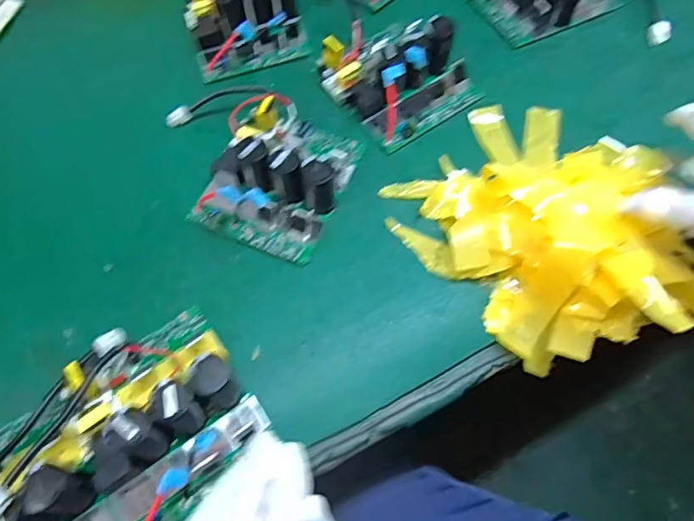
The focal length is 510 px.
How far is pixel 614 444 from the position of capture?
3.612 ft

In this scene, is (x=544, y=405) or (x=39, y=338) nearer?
(x=39, y=338)

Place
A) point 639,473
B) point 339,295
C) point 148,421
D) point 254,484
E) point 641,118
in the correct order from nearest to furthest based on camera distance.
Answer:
point 254,484 < point 148,421 < point 339,295 < point 641,118 < point 639,473

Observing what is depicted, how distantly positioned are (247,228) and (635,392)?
99.2cm

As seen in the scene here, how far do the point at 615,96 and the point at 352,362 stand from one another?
0.411 meters

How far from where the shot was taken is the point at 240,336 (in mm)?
423

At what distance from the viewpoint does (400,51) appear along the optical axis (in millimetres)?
487

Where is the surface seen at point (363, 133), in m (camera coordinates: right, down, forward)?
(0.015, -0.126, 0.506)

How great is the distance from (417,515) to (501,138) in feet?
1.286

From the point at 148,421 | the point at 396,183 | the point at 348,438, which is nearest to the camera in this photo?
the point at 148,421

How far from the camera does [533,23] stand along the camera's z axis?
22.29 inches

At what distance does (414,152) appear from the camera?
1.662 feet

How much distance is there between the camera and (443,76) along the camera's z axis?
0.516 meters

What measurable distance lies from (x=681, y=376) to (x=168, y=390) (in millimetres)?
1118

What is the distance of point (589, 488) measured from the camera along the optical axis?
1071 mm

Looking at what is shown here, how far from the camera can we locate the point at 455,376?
40.9 centimetres

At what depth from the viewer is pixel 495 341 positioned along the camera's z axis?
1.364 feet

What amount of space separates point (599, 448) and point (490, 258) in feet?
2.843

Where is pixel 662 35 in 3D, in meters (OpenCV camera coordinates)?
(0.327, -0.235, 0.553)

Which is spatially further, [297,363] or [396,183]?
[396,183]

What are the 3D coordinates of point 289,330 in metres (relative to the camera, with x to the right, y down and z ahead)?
(-0.048, 0.057, 0.421)

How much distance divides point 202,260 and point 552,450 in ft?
3.037

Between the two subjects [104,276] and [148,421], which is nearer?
[148,421]
